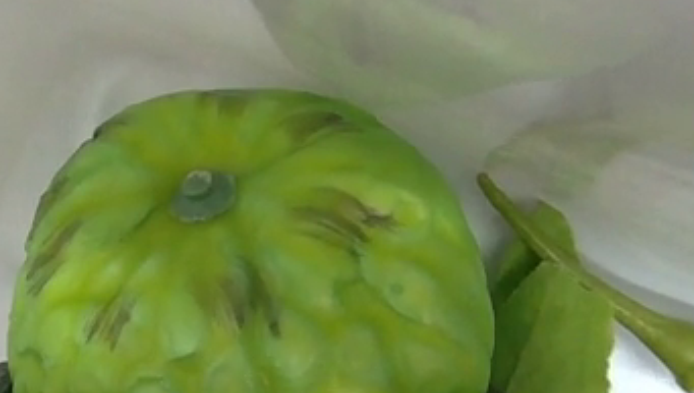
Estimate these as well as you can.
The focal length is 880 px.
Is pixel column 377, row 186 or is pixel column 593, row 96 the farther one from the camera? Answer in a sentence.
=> From the camera's viewpoint, the farther of pixel column 377, row 186 and pixel column 593, row 96 is pixel column 593, row 96.
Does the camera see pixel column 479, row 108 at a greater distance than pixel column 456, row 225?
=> yes
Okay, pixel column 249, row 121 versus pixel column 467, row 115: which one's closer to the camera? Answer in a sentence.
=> Between pixel column 249, row 121 and pixel column 467, row 115, the one that comes first in depth is pixel column 249, row 121.
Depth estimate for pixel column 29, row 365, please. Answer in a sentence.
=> Pixel column 29, row 365 has a depth from the camera of 0.114 m.
